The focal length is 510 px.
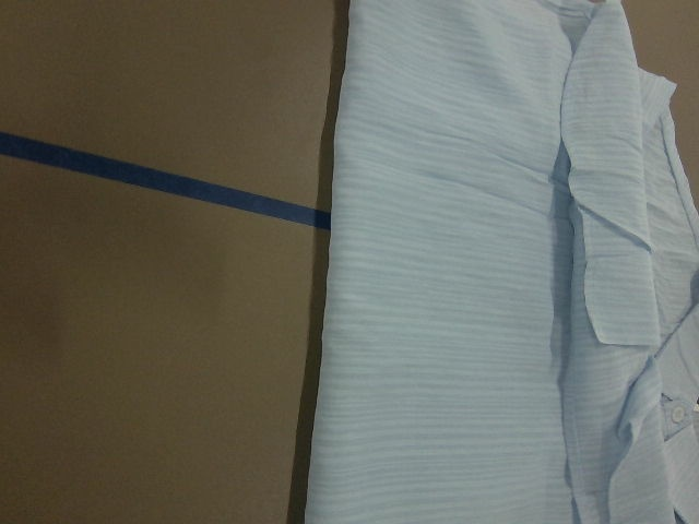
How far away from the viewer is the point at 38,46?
22.9 cm

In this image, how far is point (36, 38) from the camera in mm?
228

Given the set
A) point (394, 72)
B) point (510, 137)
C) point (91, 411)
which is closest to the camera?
point (91, 411)

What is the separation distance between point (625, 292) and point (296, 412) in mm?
253

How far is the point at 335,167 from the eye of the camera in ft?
0.934

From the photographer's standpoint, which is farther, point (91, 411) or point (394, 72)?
point (394, 72)

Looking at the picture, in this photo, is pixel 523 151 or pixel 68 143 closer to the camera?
pixel 68 143

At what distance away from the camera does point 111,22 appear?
9.56 inches

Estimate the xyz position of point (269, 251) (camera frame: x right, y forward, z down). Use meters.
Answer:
(-0.042, 0.265, -0.007)

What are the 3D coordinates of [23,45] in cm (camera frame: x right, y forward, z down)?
(-14.6, 22.6, -9.9)

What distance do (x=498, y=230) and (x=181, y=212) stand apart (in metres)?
0.197

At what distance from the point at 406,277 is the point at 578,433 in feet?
0.544

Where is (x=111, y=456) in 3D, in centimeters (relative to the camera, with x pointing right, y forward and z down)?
(-10.6, 22.5, 8.5)

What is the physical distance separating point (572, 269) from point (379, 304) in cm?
15.6

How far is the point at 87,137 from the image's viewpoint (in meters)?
0.233

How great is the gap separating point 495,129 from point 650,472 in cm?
26.5

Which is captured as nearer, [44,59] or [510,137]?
[44,59]

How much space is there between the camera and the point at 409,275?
0.978 ft

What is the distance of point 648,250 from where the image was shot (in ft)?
1.204

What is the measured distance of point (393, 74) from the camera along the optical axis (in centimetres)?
30.8

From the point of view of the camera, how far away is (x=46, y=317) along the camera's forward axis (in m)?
0.220

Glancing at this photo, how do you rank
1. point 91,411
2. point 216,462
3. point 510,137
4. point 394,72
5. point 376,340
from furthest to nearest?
point 510,137, point 394,72, point 376,340, point 216,462, point 91,411

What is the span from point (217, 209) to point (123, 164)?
47mm
